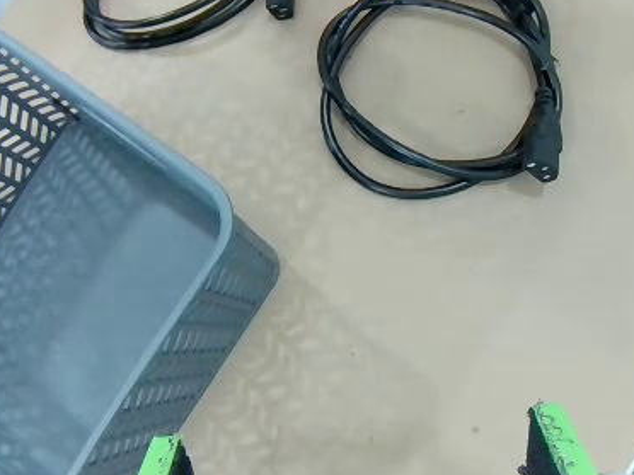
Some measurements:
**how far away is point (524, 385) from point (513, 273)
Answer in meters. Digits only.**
0.068

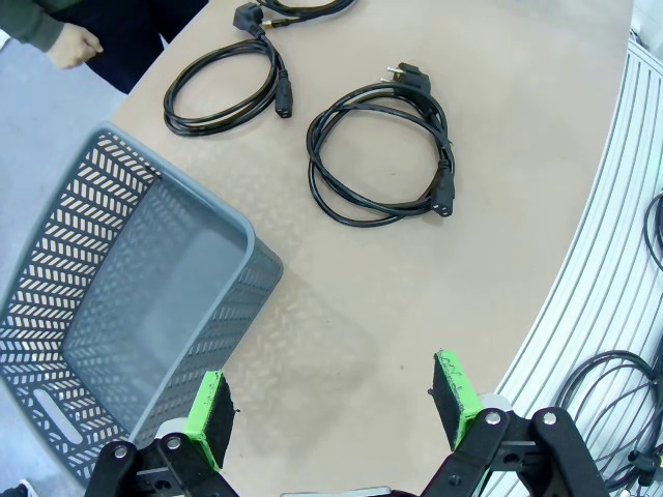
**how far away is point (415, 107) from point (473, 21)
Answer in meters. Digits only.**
0.176

